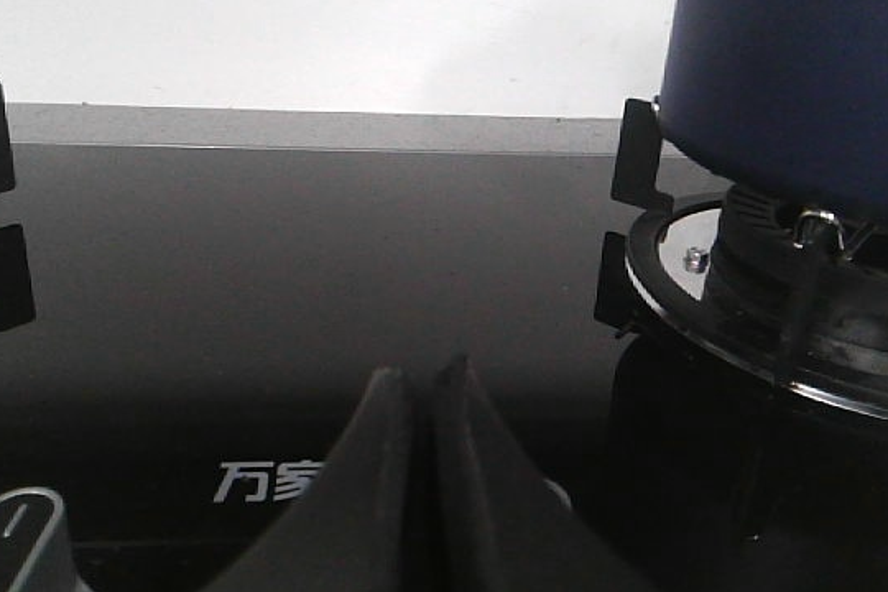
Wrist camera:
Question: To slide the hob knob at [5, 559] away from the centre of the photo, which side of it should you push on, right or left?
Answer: right

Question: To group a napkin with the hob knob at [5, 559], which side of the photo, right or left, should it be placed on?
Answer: left

